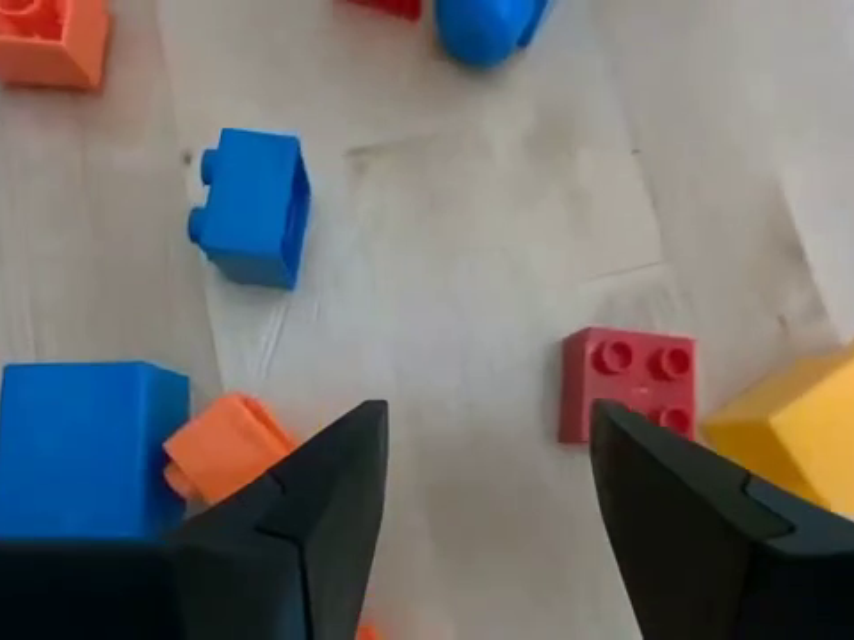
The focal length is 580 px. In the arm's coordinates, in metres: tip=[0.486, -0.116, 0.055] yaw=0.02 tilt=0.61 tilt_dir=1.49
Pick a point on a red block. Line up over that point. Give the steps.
Red block: at (628, 367)
Spot straight below the gripper: (458, 437)
Error right in the picture ~ 0.042 m
Error up in the picture ~ 0.017 m
Picture right, in the arm's axes = (cos(yaw), sin(yaw)) = (cos(0.02), sin(0.02)) = (1.000, 0.020)
Picture up, in the arm's axes = (-sin(yaw), cos(yaw)) = (-0.020, 1.000)
Move = error right * picture right + error up * picture up = 0.042 * (1.000, 0.020) + 0.017 * (-0.020, 1.000) = (0.042, 0.018) m
Goal = tip + move = (0.486, -0.116) + (0.042, 0.018) = (0.528, -0.098) m
Length of the move = sqrt(0.042**2 + 0.018**2) = 0.046 m
Lined up before the move (within 0.02 m)? 0.046 >= 0.02, so no
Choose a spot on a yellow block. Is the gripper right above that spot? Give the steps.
Yellow block: at (826, 429)
Spot straight below the gripper: (458, 437)
Error right in the picture ~ 0.089 m
Error up in the picture ~ 0.001 m
Picture right, in the arm's axes = (cos(yaw), sin(yaw)) = (cos(0.02), sin(0.02)) = (1.000, 0.020)
Picture up, in the arm's axes = (-sin(yaw), cos(yaw)) = (-0.020, 1.000)
Move = error right * picture right + error up * picture up = 0.089 * (1.000, 0.020) + 0.001 * (-0.020, 1.000) = (0.089, 0.003) m
Goal = tip + move = (0.486, -0.116) + (0.089, 0.003) = (0.575, -0.113) m
Length of the move = sqrt(0.089**2 + 0.003**2) = 0.089 m
Lined up (within 0.02 m)? 0.089 >= 0.02, so no
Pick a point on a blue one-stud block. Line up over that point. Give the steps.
Blue one-stud block: at (89, 416)
Spot straight below the gripper: (458, 437)
Error right in the picture ~ -0.085 m
Error up in the picture ~ 0.002 m
Picture right, in the arm's axes = (cos(yaw), sin(yaw)) = (cos(0.02), sin(0.02)) = (1.000, 0.020)
Picture up, in the arm's axes = (-sin(yaw), cos(yaw)) = (-0.020, 1.000)
Move = error right * picture right + error up * picture up = -0.085 * (1.000, 0.020) + 0.002 * (-0.020, 1.000) = (-0.085, 0.000) m
Goal = tip + move = (0.486, -0.116) + (-0.085, 0.000) = (0.401, -0.116) m
Length of the move = sqrt((-0.085)**2 + 0.000**2) = 0.085 m
Lined up before the move (within 0.02 m)? 0.085 >= 0.02, so no
